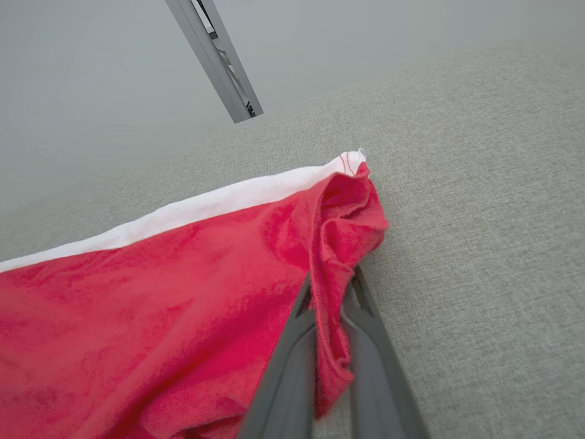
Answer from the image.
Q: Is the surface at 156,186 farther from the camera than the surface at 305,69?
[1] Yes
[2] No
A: [2]
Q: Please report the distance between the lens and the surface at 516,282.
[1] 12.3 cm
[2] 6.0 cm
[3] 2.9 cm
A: [1]
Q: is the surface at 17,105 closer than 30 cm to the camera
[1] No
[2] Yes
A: [1]
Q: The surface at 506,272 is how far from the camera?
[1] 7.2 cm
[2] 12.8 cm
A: [2]
